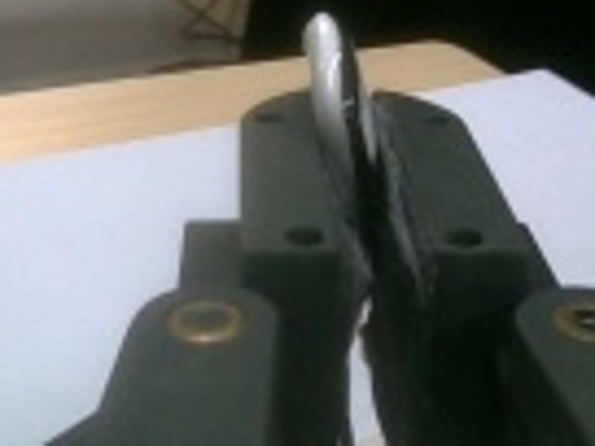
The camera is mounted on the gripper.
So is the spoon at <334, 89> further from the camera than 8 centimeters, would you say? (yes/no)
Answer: Yes
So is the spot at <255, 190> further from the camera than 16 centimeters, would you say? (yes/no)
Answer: No
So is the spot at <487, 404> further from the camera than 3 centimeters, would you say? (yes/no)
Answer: Yes
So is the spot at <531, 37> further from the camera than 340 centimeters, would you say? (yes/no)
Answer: No
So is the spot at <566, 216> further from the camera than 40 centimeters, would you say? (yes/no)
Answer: Yes
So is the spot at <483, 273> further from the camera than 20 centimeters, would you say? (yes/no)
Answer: No
